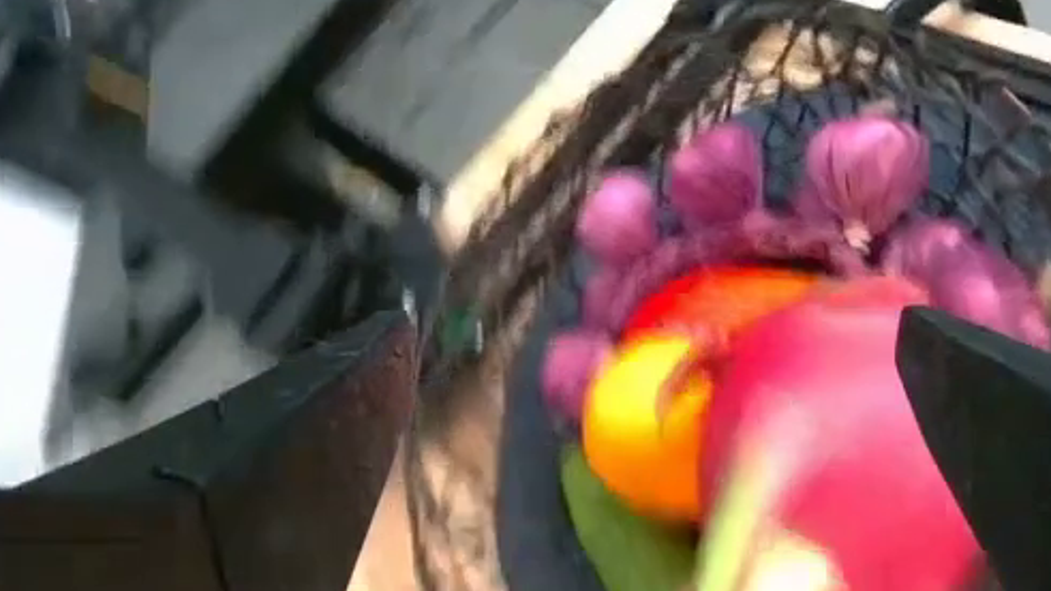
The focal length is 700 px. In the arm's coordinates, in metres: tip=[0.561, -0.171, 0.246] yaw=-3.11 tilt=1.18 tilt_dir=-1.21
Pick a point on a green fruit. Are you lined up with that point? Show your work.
Green fruit: pixel (641, 551)
Where the gripper would land if lowered straight down: (891, 502)
Gap right in the image: about -0.117 m
Gap up in the image: about 0.020 m, ignoring height (the point only appears below the landing spot because of the viewpoint)
Image right, in the arm's axes = (cos(yaw), sin(yaw)) = (cos(-3.11), sin(-3.11)) = (-1.000, -0.032)
Image up, in the arm's axes = (-sin(yaw), cos(yaw)) = (0.032, -1.000)
Move = gap right * image right + gap up * image up = -0.117 * (-1.000, -0.032) + 0.020 * (0.032, -1.000) = (0.118, -0.016) m
Target = tip + move = (0.561, -0.171) + (0.118, -0.016) = (0.679, -0.187) m
Length of the move = sqrt(0.118^2 + (-0.016)^2) = 0.119 m
Lined up (within 0.02 m)? 0.119 >= 0.02, so no
